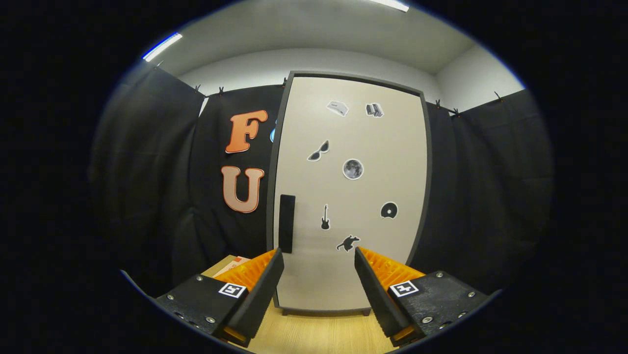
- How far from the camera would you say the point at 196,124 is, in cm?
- 93.4 cm
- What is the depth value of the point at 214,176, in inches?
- 38.6 in
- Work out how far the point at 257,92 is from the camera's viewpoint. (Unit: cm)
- 94.7 cm
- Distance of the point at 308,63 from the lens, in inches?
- 38.2 in
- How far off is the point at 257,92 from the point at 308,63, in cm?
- 52.5 cm
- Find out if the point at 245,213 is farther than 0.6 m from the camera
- yep
